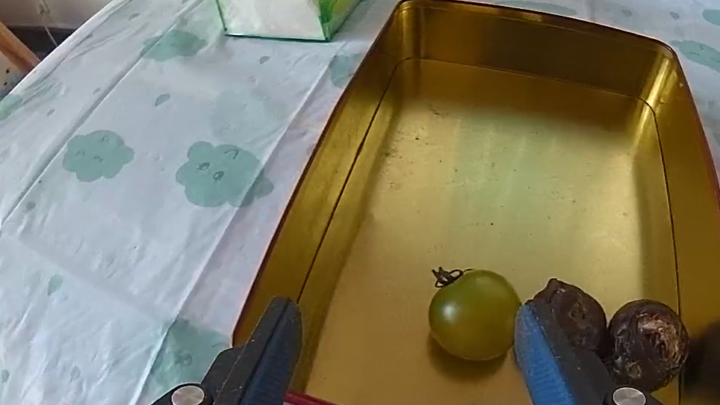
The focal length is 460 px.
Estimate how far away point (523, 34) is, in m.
0.270
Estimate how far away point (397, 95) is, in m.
0.281
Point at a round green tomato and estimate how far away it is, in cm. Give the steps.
Position in the image: (472, 313)
Opposite edges: (464, 359), (481, 269)
Apparent span = √((481 - 464)² + (359 - 269)²) = 92 px
True span ≈ 3.5 cm
Depth = focal length × true span / apparent span = 460 × 3.5 / 92 = 17.5 cm
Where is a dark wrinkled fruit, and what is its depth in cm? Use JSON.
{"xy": [647, 333], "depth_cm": 15.6}
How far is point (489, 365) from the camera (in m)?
0.178
